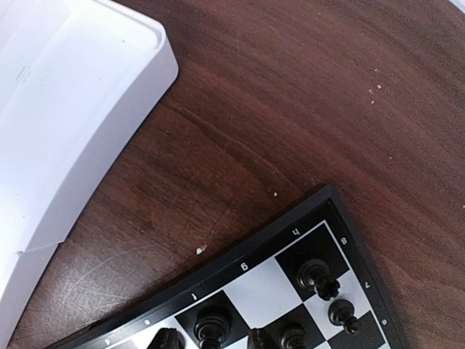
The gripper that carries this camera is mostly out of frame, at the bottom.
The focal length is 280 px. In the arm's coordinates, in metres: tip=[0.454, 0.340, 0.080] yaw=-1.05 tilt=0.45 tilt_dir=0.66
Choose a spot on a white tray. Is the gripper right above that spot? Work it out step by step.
White tray: pixel (69, 73)
Spot straight below the gripper: (217, 300)
Error right in the picture ≈ -0.094 m
Error up in the picture ≈ 0.138 m
Picture right, in the arm's axes = (cos(yaw), sin(yaw)) = (cos(-1.05), sin(-1.05)) = (0.498, -0.867)
Picture up, in the arm's axes = (-sin(yaw), cos(yaw)) = (0.867, 0.498)
Move = error right × picture right + error up × picture up = -0.094 × (0.498, -0.867) + 0.138 × (0.867, 0.498) = (0.073, 0.150) m
Goal = tip + move = (0.454, 0.340) + (0.073, 0.150) = (0.527, 0.490) m
Length of the move = √(0.073² + 0.150²) = 0.167 m
Lined up (within 0.02 m)? 0.167 ≥ 0.02, so no
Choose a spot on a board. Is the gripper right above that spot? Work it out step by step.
Board: pixel (251, 281)
Spot straight below the gripper: (217, 300)
Error right in the picture ≈ 0.018 m
Error up in the picture ≈ 0.010 m
Picture right, in the arm's axes = (cos(yaw), sin(yaw)) = (cos(-1.05), sin(-1.05)) = (0.498, -0.867)
Picture up, in the arm's axes = (-sin(yaw), cos(yaw)) = (0.867, 0.498)
Move = error right × picture right + error up × picture up = 0.018 × (0.498, -0.867) + 0.010 × (0.867, 0.498) = (0.018, -0.011) m
Goal = tip + move = (0.454, 0.340) + (0.018, -0.011) = (0.472, 0.329) m
Length of the move = √(0.018² + (-0.011)²) = 0.021 m
Lined up (within 0.02 m)? 0.021 ≥ 0.02, so no
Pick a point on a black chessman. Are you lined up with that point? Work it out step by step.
Black chessman: pixel (328, 285)
Spot straight below the gripper: (217, 300)
Error right in the picture ≈ 0.050 m
Error up in the picture ≈ 0.014 m
Picture right, in the arm's axes = (cos(yaw), sin(yaw)) = (cos(-1.05), sin(-1.05)) = (0.498, -0.867)
Picture up, in the arm's axes = (-sin(yaw), cos(yaw)) = (0.867, 0.498)
Move = error right × picture right + error up × picture up = 0.050 × (0.498, -0.867) + 0.014 × (0.867, 0.498) = (0.037, -0.036) m
Goal = tip + move = (0.454, 0.340) + (0.037, -0.036) = (0.491, 0.304) m
Length of the move = √(0.037² + (-0.036)²) = 0.052 m
Lined up (within 0.02 m)? 0.052 ≥ 0.02, so no
